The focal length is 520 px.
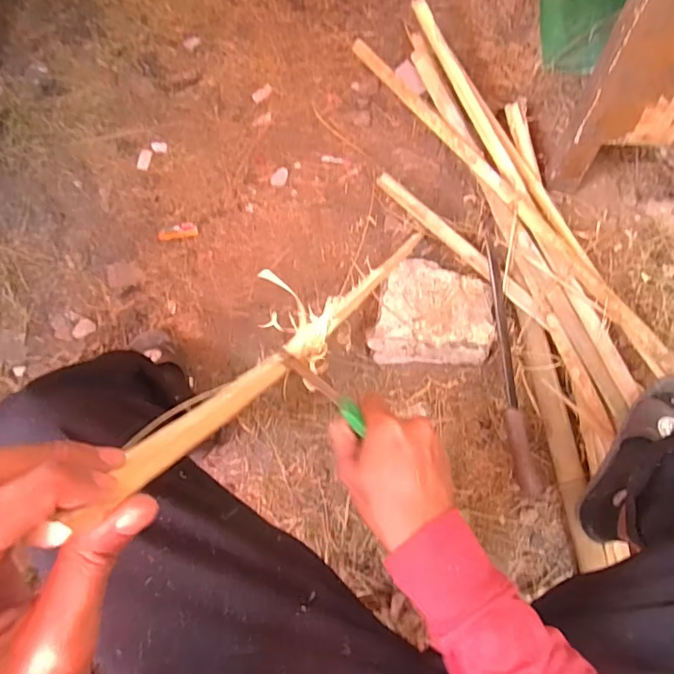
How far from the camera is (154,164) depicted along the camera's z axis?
1146 mm

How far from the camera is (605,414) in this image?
2.513 ft

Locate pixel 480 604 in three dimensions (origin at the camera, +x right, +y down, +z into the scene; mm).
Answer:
(90, 165, 311)

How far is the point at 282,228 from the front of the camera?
1.048 meters

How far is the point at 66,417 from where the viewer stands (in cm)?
39.8

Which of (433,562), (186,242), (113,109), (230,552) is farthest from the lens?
(113,109)

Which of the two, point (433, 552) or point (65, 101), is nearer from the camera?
point (433, 552)

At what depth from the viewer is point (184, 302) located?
3.348ft

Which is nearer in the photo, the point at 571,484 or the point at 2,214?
the point at 571,484

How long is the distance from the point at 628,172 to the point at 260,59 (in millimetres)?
856

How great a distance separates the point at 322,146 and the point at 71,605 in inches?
41.92

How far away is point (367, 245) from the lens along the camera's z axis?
3.258 ft

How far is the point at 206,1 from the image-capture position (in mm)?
1321

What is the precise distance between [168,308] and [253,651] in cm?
73.8

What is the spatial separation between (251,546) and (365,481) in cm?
12.5

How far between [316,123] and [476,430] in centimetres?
74.6

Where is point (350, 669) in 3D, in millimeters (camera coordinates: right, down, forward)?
(12, 253, 391)

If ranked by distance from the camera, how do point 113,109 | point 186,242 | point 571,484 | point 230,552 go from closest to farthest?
point 230,552 < point 571,484 < point 186,242 < point 113,109

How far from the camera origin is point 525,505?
2.600 ft

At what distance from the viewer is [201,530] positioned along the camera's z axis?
1.323 ft

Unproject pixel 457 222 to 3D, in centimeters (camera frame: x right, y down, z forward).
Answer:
(23.0, -21.3, 97.0)

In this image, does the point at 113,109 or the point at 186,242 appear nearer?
the point at 186,242

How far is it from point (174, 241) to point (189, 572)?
79.4 centimetres
